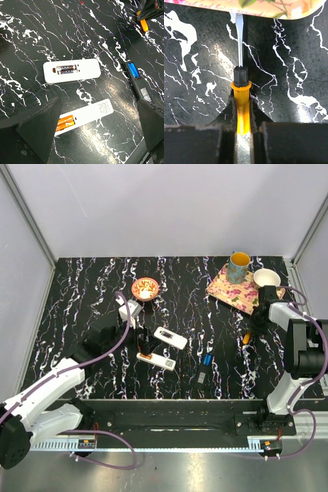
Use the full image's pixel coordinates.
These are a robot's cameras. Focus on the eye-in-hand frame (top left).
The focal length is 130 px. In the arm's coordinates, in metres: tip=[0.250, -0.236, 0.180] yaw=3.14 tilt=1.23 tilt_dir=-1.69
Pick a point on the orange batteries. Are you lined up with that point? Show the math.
Orange batteries: at (66, 124)
Spot straight below the gripper: (76, 114)
Offset right in the picture ≈ -0.020 m
Offset up in the picture ≈ -0.020 m
Picture right, in the arm's axes = (cos(yaw), sin(yaw)) = (cos(3.14), sin(3.14)) = (-1.000, 0.002)
Picture up, in the arm's axes = (-sin(yaw), cos(yaw)) = (-0.002, -1.000)
Move = offset right × picture right + offset up × picture up = -0.020 × (-1.000, 0.002) + (-0.020) × (-0.002, -1.000) = (0.020, 0.020) m
Target = tip + move = (0.250, -0.236) + (0.020, 0.020) = (0.270, -0.216) m
Length of the move = √(0.020² + 0.020²) = 0.028 m
Lined up (within 0.02 m)? 0.028 ≥ 0.02, so no
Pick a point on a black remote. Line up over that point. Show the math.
Black remote: at (138, 82)
Spot straight below the gripper: (76, 114)
Offset right in the picture ≈ 0.164 m
Offset up in the picture ≈ 0.094 m
Picture right, in the arm's axes = (cos(yaw), sin(yaw)) = (cos(3.14), sin(3.14)) = (-1.000, 0.002)
Picture up, in the arm's axes = (-sin(yaw), cos(yaw)) = (-0.002, -1.000)
Move = offset right × picture right + offset up × picture up = 0.164 × (-1.000, 0.002) + 0.094 × (-0.002, -1.000) = (-0.164, -0.094) m
Target = tip + move = (0.250, -0.236) + (-0.164, -0.094) = (0.086, -0.330) m
Length of the move = √((-0.164)² + (-0.094)²) = 0.189 m
Lined up already (within 0.02 m)? 0.189 ≥ 0.02, so no
